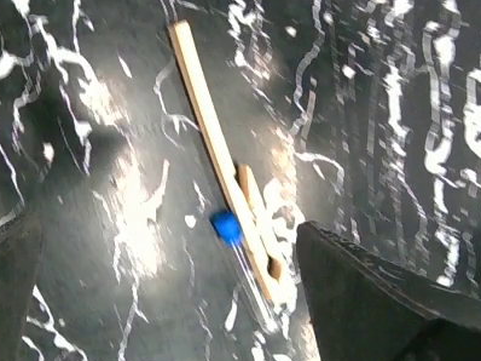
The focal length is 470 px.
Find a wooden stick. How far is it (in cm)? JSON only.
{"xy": [190, 66], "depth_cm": 24.8}
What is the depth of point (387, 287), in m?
0.09
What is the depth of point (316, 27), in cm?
28.1
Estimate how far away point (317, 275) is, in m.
0.13
